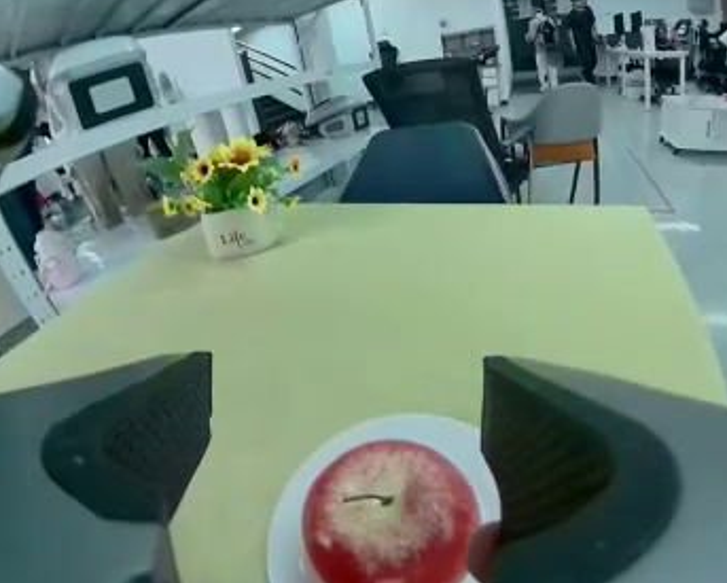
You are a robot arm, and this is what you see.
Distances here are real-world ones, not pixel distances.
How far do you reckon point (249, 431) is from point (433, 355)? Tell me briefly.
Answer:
approx 16.2 centimeters
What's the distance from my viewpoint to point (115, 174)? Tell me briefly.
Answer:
131.2 centimeters or so.
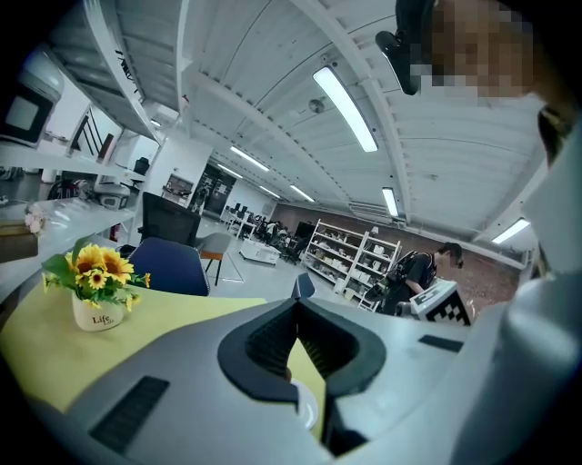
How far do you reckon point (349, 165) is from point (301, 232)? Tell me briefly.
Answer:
approx 279.3 centimeters
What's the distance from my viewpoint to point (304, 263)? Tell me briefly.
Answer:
497.7 centimeters or so.
